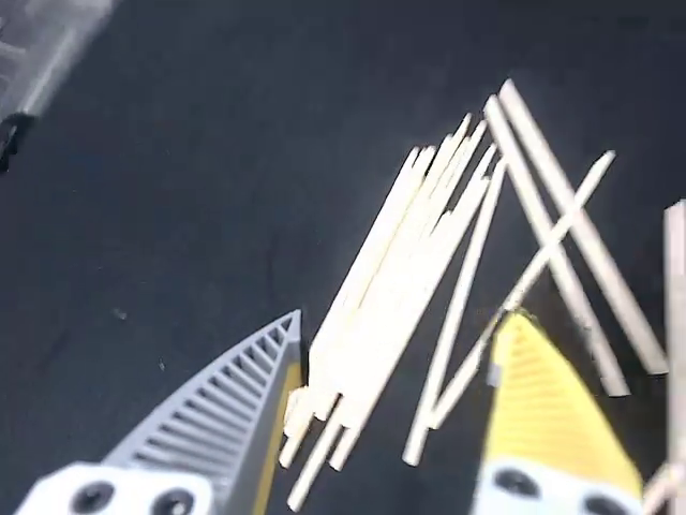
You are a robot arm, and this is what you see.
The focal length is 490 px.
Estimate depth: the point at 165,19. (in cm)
about 38.7cm
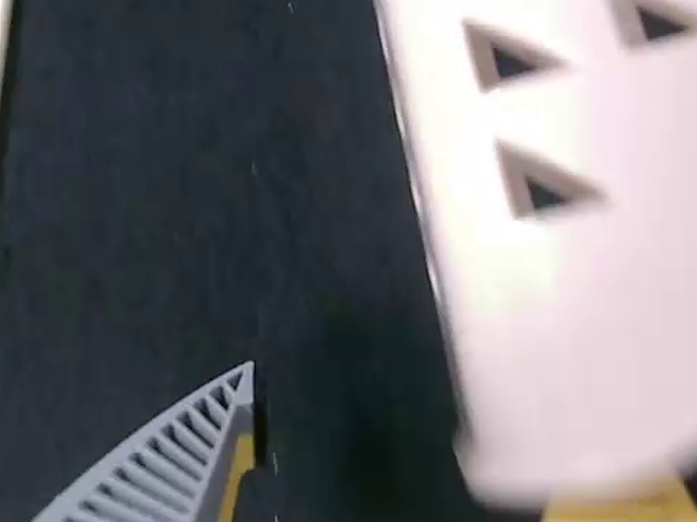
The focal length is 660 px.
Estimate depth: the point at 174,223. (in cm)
about 15.9cm
